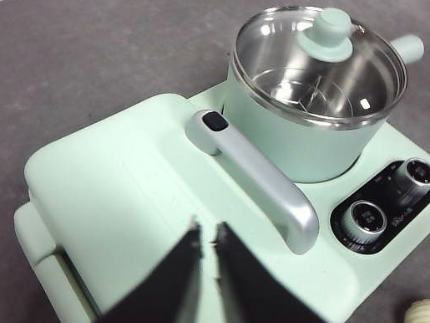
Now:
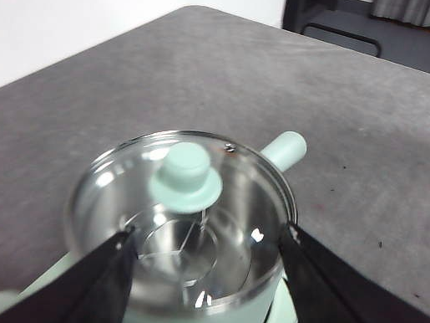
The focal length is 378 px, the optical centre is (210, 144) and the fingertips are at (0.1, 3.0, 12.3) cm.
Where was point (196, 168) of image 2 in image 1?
[342, 27]
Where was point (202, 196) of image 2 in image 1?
[337, 52]
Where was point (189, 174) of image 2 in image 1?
[335, 30]
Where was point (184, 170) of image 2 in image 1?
[332, 26]
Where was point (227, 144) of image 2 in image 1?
[359, 27]
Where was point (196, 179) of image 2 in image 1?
[338, 36]
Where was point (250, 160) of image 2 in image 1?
[372, 45]
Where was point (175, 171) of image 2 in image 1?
[325, 25]
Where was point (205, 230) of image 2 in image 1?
[316, 96]
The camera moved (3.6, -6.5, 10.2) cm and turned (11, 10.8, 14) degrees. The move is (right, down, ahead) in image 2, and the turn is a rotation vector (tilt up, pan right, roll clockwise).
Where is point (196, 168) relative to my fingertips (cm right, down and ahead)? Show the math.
Match in image 1: (342, 27)
Lens distortion: small
Corrected for the turn = (342, 27) rotated by (-11, -10.8, -14) degrees = (242, 88)
Disparity in y = 88 − 168 = -80 px
Pixels from centre = 88 − 144 = -56 px
Depth = (focal length × move down − pixels from centre × move ahead) ÷ disparity = (378 × (-6.5) − (-56) × 10.2) ÷ (-80) = (-2457 − (-571.2)) ÷ (-80) = -1885.8 ÷ (-80) = 23.6 cm
Right of the camera = (x − centre x) × depth ÷ focal length = (196 − 210) × 23.6 ÷ 378 = -0.9 cm
Down from the camera = (y − centre y) × depth ÷ focal length = (168 − 144) × 23.6 ÷ 378 = 1.5 cm
From the fingertips = (right, down, depth) − fingertips = (-0.9, 1.5, 23.6) − (0.1, 3.0, 12.3) = (-1.0, -1.5, 11.3) cm
Between the fingers? no
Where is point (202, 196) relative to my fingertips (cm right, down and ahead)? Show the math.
Match in image 1: (337, 52)
Lens distortion: small
Corrected for the turn = (337, 52) rotated by (-11, -10.8, -14) degrees = (244, 110)
Disparity in y = 110 − 196 = -86 px
Pixels from centre = 110 − 144 = -34 px
Depth = (focal length × move down − pixels from centre × move ahead) ÷ disparity = (378 × (-6.5) − (-34) × 10.2) ÷ (-86) = (-2457 − (-346.8)) ÷ (-86) = -2110.2 ÷ (-86) = 24.5 cm
Right of the camera = (x − centre x) × depth ÷ focal length = (202 − 210) × 24.5 ÷ 378 = -0.5 cm
Down from the camera = (y − centre y) × depth ÷ focal length = (196 − 144) × 24.5 ÷ 378 = 3.4 cm
From the fingertips = (right, down, depth) − fingertips = (-0.5, 3.4, 24.5) − (0.1, 3.0, 12.3) = (-0.6, 0.4, 12.2) cm
Between the fingers? no
